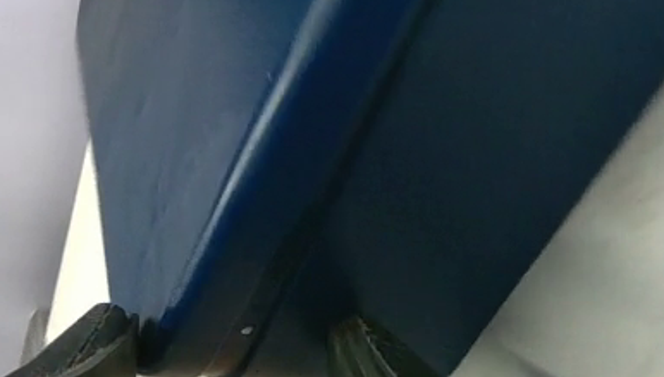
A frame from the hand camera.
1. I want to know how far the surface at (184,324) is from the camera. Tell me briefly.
Around 12.3 centimetres.
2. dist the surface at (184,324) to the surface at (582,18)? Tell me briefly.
Close to 7.8 centimetres.
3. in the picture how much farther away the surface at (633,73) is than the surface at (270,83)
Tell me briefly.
2.0 centimetres behind.
